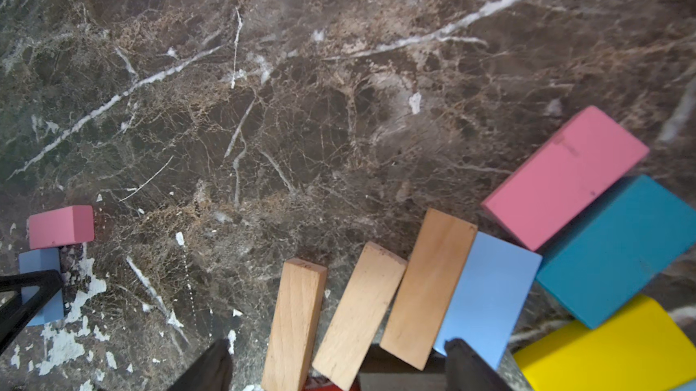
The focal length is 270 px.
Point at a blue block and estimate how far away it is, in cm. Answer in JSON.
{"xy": [500, 267], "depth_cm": 13.3}
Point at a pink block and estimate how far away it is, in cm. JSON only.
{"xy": [593, 150], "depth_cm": 12.2}
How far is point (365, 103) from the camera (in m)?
0.167
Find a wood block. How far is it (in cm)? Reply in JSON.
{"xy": [446, 235], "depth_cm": 14.0}
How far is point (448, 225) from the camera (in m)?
0.139
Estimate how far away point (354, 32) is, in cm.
17.0
